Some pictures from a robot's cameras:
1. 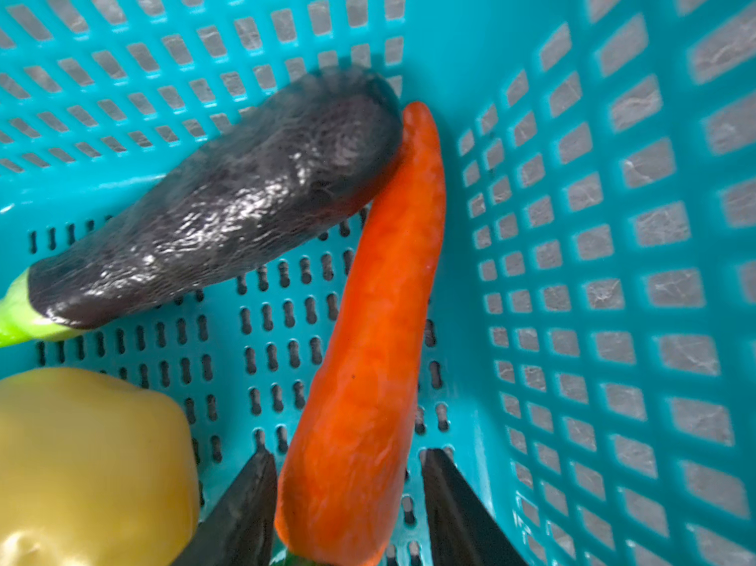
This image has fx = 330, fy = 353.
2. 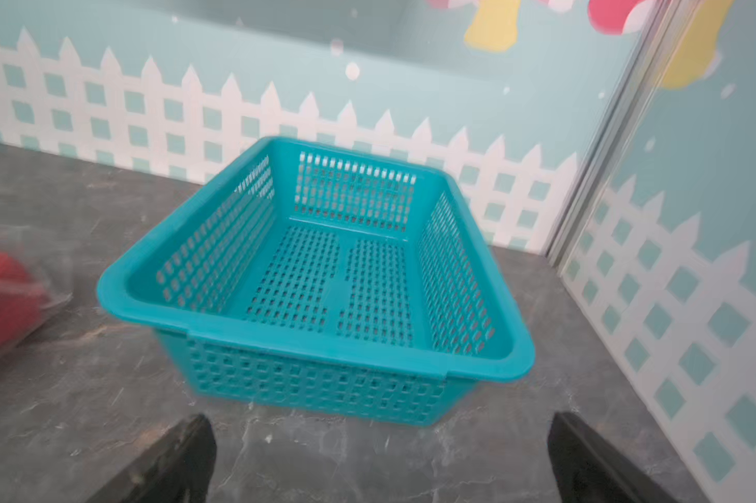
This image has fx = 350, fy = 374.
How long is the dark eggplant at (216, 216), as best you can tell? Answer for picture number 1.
About 14.4 cm.
